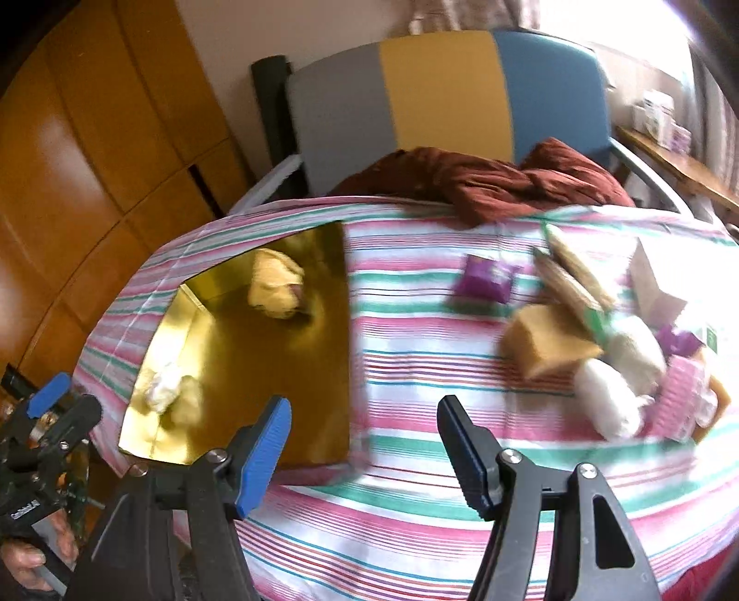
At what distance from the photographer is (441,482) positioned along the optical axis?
0.171 m

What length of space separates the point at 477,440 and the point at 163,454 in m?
0.333

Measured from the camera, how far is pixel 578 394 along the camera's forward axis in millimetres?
168

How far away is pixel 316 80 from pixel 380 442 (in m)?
1.083

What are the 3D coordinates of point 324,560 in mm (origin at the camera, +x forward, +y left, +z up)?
(152, 28, -172)

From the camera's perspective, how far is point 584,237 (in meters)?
0.283

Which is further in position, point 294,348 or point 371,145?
point 371,145

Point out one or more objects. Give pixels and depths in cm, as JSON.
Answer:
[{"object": "purple packet", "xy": [485, 278], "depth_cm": 24.4}]

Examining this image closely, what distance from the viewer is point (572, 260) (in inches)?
7.75

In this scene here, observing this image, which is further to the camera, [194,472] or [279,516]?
[279,516]

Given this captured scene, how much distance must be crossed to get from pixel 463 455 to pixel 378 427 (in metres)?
0.136

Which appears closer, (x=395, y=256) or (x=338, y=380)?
(x=338, y=380)

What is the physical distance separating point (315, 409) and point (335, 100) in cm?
97.6

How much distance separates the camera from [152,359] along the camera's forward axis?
0.953ft

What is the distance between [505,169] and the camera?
325 mm

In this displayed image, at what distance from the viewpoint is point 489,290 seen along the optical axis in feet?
0.799

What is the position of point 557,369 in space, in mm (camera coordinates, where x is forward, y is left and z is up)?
(179, -149, -35)

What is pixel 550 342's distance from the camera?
0.181 metres
